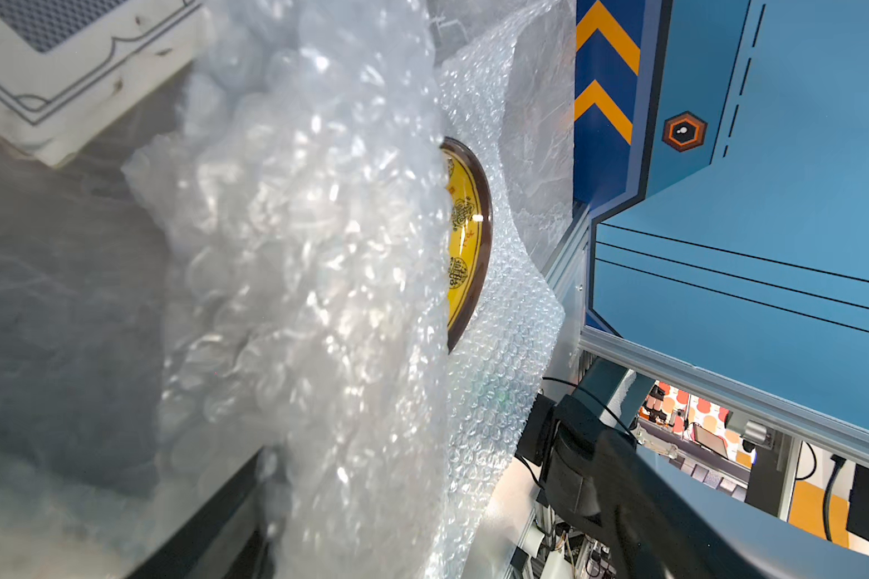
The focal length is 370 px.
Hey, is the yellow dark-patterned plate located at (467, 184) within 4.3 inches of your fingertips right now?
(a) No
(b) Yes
a
